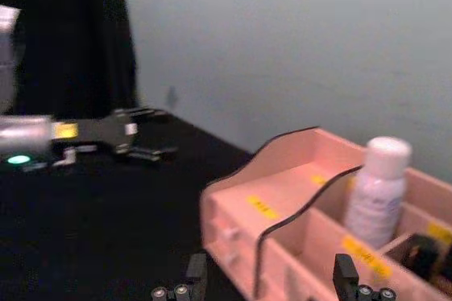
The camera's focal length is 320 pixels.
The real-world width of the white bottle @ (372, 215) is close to 0.040 m.
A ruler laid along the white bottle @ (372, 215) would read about 0.098 m.
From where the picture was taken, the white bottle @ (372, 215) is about 0.280 m away.
